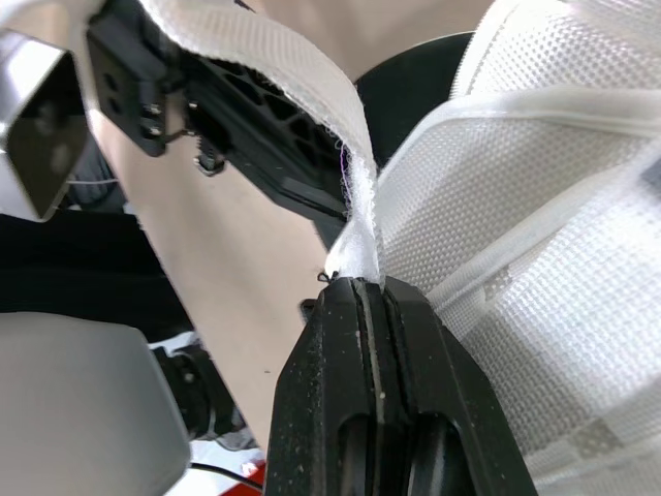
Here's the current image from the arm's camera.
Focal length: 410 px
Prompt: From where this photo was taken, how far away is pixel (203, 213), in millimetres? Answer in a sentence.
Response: Pixel (203, 213) has a depth from the camera of 248 millimetres.

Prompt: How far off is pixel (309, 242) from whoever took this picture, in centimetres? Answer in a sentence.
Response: In camera coordinates, pixel (309, 242) has a depth of 18.9 centimetres.

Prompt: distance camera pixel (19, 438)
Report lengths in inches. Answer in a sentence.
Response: Looking through the camera, pixel (19, 438) is about 8.9 inches away.

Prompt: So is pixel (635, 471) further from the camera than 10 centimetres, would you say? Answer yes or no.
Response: no

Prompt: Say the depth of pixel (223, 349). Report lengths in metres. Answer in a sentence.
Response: Pixel (223, 349) sits 0.252 metres from the camera.

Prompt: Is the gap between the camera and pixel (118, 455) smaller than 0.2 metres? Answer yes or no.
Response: no

